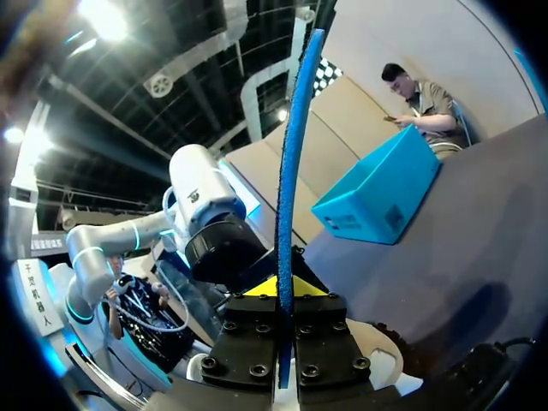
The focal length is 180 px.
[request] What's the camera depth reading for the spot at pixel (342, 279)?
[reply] 375 mm, roughly.
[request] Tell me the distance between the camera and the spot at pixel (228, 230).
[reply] 161 mm from the camera.
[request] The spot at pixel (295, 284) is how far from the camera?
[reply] Close to 98 mm.
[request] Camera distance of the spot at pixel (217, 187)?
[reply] 240 mm or so.
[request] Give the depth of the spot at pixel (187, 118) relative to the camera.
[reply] The depth is 3755 mm.
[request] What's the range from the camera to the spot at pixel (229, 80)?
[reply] Depth: 3604 mm.
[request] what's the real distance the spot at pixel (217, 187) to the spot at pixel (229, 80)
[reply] Close to 4945 mm.
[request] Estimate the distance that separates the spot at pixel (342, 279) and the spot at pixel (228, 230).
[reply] ~313 mm
